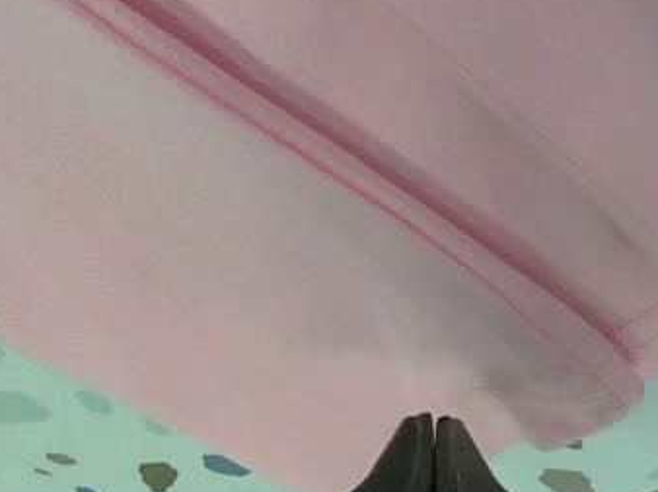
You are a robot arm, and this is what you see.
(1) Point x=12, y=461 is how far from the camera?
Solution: 9.3 inches
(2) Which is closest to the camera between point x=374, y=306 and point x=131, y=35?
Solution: point x=131, y=35
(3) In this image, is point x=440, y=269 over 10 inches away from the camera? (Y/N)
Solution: N
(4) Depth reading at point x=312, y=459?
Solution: 7.9 inches
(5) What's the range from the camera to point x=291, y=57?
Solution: 4.9 inches
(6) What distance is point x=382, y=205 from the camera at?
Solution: 5.5 inches
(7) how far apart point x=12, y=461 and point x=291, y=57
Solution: 6.6 inches
